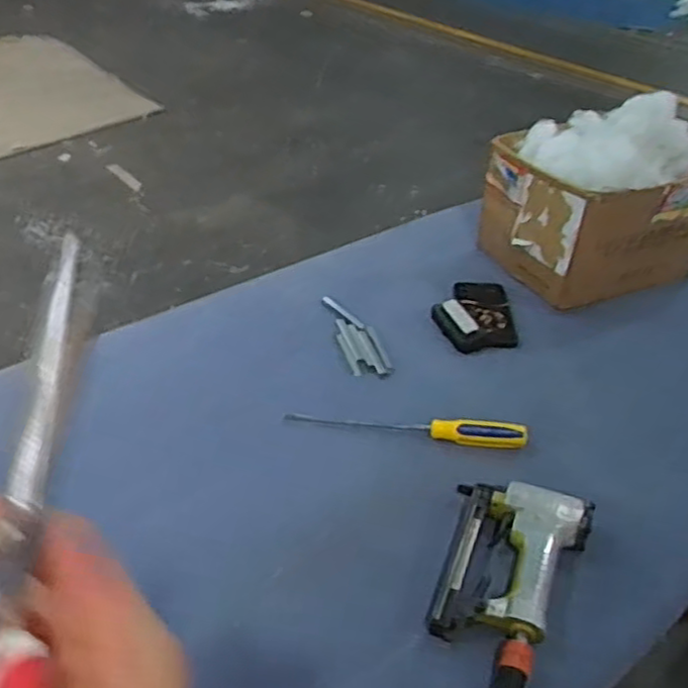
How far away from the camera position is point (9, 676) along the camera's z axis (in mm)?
176

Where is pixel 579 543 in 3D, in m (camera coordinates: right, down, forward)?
(0.235, 0.199, 0.718)

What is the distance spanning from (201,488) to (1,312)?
1810 millimetres

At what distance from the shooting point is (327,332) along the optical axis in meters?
1.021

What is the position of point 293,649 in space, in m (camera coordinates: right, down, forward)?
(-0.045, 0.274, 0.646)

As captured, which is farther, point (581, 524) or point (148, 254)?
point (148, 254)

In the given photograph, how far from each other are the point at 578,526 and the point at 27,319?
2.090 metres

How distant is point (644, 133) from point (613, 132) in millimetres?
42

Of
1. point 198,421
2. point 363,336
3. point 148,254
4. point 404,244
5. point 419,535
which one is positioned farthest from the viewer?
point 148,254

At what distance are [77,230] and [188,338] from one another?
6.484 feet

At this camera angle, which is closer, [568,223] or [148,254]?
[568,223]

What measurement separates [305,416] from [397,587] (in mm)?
276

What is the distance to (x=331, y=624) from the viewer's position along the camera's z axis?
2.133 feet

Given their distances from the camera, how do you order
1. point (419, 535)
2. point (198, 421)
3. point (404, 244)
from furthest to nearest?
point (404, 244) → point (198, 421) → point (419, 535)

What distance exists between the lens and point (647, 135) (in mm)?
1042

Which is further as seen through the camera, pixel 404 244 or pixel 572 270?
pixel 404 244

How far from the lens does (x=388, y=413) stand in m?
0.897

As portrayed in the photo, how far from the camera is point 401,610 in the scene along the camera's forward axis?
2.171ft

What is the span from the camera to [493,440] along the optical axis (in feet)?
2.750

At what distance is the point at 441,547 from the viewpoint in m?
0.721

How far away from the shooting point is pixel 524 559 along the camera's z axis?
0.699m

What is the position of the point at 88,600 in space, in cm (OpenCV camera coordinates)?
(-7.3, 7.3, 20.5)

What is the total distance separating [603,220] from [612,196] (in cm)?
3.4
